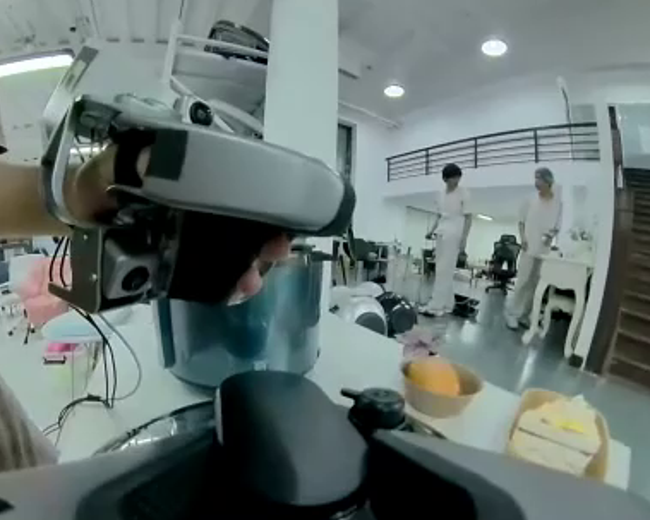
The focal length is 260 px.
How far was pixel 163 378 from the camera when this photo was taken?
13.14 inches

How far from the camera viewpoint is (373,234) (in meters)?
7.401

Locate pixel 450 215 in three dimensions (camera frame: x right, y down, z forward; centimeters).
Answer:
(138.6, -51.6, 279.2)

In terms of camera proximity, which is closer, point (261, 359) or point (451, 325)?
point (261, 359)

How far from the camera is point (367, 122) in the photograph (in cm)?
730.2

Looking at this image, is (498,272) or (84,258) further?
(498,272)

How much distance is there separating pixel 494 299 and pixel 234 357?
190.35 inches

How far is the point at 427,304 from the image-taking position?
280.1cm

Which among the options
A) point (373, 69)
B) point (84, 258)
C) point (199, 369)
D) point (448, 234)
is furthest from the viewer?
point (373, 69)

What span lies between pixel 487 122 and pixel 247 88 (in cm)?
652.0

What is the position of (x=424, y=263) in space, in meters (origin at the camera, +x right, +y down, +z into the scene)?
(2.543, 0.047, 6.508)

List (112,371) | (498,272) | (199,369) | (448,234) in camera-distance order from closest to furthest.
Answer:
(199,369) → (112,371) → (448,234) → (498,272)

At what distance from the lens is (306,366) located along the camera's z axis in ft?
1.135

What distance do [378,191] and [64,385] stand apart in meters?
7.726

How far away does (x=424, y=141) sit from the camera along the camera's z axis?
274.92 inches

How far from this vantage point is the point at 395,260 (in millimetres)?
6389

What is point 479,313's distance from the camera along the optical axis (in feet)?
9.840

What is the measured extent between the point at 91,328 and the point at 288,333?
840 mm

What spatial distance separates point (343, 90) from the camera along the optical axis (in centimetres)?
635.8

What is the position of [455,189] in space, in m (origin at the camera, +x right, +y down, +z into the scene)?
(1.466, -0.814, 2.812)

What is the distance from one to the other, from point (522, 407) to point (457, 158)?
24.225ft

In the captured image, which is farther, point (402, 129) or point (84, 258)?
point (402, 129)

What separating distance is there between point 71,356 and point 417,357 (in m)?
1.955
